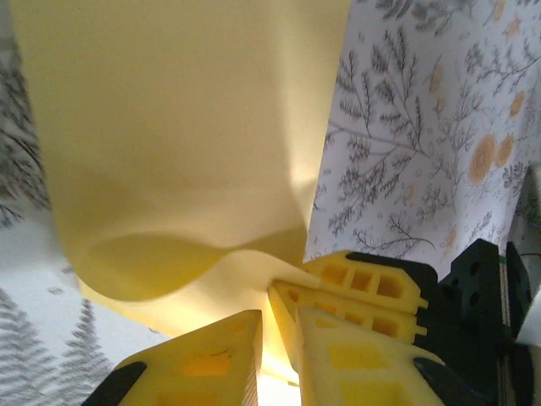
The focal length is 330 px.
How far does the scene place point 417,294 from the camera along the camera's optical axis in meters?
0.131

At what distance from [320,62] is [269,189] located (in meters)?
0.056

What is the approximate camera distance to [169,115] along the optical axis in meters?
0.107

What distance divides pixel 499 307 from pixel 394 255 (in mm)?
96

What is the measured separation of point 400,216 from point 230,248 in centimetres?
12.3

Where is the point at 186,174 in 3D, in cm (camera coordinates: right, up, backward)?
(-3.1, 1.0, -11.7)

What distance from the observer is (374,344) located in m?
0.070

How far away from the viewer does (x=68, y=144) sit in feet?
0.302

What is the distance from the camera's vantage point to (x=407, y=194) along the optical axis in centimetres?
20.6

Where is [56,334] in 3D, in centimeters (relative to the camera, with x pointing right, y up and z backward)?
(-7.1, -4.3, -10.7)

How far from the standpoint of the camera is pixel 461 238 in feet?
0.933

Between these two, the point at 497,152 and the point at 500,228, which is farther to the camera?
the point at 500,228

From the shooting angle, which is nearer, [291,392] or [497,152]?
[291,392]

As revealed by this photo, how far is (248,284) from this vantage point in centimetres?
14.8

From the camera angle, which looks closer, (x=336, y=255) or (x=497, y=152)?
(x=336, y=255)

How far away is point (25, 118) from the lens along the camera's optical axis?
0.085 meters

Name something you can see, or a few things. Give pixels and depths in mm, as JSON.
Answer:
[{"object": "paper", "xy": [177, 127], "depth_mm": 110}]

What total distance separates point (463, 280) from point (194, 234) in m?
0.117
